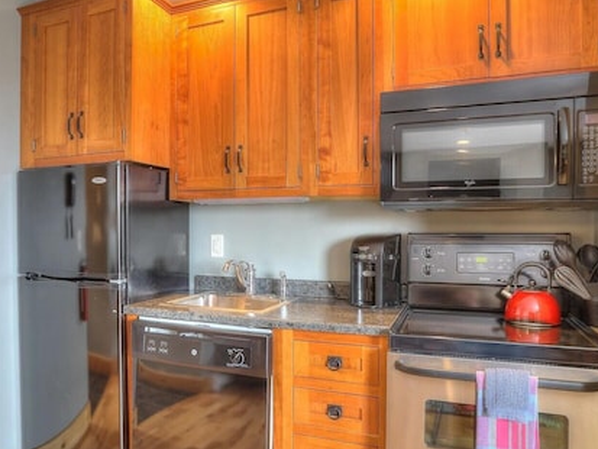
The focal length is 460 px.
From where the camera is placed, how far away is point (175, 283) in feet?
7.85

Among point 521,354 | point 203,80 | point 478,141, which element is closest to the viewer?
point 521,354

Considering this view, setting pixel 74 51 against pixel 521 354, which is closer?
pixel 521 354

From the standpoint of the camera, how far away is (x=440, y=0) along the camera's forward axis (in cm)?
196

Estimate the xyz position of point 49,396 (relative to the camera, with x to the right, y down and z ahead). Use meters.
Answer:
(-1.22, 0.84, 2.09)

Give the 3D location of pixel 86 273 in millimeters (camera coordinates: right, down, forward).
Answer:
(-985, 224, 2005)

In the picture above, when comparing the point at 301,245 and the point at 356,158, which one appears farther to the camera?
the point at 301,245

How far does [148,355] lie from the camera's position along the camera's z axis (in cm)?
191

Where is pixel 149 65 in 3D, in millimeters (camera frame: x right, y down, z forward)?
(-734, -775, 2187)

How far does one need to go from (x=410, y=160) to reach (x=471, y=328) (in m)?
0.68

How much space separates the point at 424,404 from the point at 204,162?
145 centimetres

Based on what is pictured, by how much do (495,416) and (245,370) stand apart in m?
0.86

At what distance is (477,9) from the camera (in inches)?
75.9

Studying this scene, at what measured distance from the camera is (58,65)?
2204 millimetres

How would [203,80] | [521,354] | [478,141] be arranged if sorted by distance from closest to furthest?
[521,354], [478,141], [203,80]

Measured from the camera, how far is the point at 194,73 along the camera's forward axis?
2.29 metres

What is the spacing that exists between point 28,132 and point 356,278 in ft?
5.95

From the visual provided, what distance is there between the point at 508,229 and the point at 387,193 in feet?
2.03

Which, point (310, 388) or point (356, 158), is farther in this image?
point (356, 158)

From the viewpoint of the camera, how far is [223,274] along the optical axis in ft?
8.30

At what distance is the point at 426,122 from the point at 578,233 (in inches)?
32.2

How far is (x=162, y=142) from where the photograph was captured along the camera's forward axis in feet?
7.42

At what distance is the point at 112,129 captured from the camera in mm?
2090
